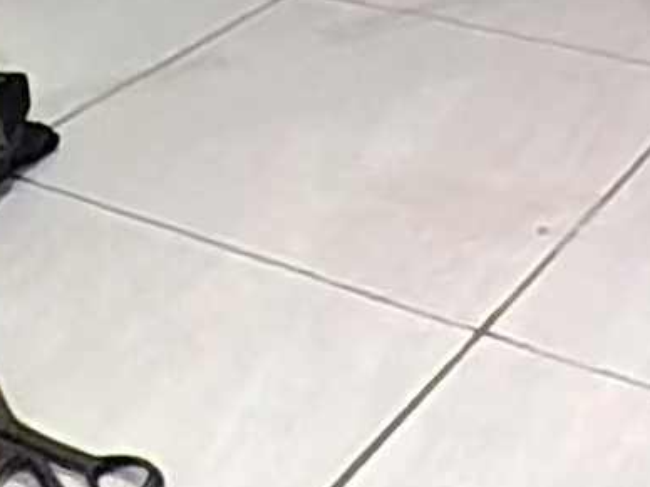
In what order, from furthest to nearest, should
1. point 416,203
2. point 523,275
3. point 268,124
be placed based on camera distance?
1. point 268,124
2. point 416,203
3. point 523,275

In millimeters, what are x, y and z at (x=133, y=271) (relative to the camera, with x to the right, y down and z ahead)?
(-117, 17, 810)

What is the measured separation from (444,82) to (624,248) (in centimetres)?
28.5

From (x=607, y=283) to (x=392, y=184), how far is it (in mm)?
192

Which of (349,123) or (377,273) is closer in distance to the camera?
(377,273)

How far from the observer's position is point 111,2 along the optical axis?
1286 millimetres

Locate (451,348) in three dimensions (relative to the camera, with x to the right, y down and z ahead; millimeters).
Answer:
(71, 59, 747)

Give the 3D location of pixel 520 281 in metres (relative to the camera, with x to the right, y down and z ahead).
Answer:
(0.117, 0.023, 0.800)

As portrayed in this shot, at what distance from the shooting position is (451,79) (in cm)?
107.0

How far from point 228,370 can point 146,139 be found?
286 millimetres

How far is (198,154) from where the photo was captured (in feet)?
3.069

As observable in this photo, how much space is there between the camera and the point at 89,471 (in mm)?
654

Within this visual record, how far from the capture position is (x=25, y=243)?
83.7cm

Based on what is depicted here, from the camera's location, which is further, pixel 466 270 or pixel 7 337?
pixel 466 270

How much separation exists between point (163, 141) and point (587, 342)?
0.357m

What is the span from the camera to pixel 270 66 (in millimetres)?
1086

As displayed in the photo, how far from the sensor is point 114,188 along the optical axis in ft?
2.945

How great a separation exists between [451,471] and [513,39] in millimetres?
557

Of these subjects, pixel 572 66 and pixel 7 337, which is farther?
pixel 572 66

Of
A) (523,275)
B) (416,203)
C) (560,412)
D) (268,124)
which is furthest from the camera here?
(268,124)

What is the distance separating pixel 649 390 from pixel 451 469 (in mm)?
130

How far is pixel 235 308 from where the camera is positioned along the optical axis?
0.775 metres

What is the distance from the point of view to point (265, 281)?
0.802 meters
